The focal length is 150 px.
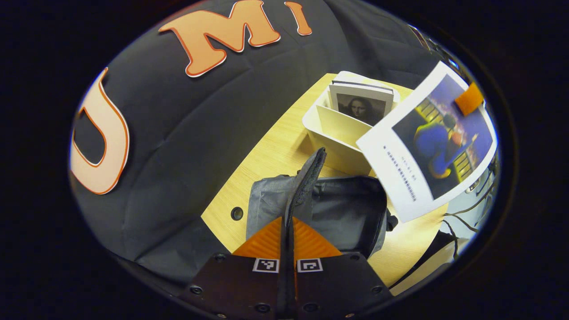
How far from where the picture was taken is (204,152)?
0.365m

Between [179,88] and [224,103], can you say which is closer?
[179,88]

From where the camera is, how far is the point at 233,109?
1.240ft

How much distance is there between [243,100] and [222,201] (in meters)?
0.399

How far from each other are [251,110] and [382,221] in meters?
0.524

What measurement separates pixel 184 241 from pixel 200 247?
0.089m

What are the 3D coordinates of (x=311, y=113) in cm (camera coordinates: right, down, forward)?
(6.6, -12.9, 32.6)

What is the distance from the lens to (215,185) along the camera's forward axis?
45.8 cm

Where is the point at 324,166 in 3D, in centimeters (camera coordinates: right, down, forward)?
(12.4, 2.1, 43.5)

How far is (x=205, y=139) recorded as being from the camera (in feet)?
1.133

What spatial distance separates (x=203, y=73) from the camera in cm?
23.9

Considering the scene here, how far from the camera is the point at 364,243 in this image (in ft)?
0.834

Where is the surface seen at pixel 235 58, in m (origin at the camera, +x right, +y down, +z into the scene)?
(-0.136, -0.320, 0.284)

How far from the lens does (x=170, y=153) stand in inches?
10.66

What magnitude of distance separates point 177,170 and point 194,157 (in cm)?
6.5

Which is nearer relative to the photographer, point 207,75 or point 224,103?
point 207,75

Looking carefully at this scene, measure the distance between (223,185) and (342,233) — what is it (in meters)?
0.440

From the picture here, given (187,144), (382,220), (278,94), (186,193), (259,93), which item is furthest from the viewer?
(278,94)

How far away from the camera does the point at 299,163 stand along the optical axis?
0.456m

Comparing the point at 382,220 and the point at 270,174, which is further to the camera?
the point at 270,174

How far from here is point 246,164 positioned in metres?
0.515

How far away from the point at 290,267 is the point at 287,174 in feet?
1.274

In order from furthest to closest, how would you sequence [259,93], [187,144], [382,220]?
[259,93]
[187,144]
[382,220]
